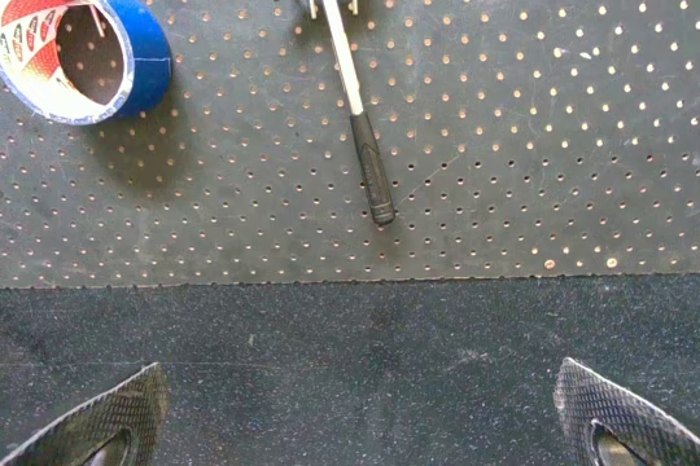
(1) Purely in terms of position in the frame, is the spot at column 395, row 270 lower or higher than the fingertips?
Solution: higher
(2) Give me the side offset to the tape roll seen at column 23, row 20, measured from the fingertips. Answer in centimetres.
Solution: 22.5 centimetres left
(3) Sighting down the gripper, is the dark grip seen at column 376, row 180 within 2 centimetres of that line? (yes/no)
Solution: no
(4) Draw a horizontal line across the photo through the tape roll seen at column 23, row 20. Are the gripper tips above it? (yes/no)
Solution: no
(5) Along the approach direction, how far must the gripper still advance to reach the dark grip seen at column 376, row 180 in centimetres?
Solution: 23.8 centimetres
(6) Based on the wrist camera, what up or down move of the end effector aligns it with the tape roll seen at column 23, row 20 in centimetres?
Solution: 6.8 centimetres up
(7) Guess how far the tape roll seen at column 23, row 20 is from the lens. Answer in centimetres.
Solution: 27.6 centimetres
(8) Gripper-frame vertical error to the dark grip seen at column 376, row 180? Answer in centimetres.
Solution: 4.4 centimetres down
